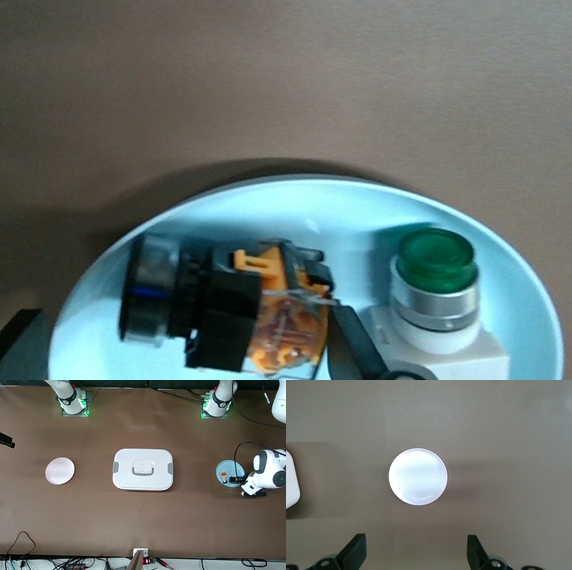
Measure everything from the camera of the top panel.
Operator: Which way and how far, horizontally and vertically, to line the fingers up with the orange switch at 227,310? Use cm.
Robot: right: 1.3 cm, then up: 1.5 cm
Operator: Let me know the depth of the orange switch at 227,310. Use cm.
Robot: 13.6 cm
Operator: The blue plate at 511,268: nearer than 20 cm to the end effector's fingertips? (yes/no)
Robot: yes
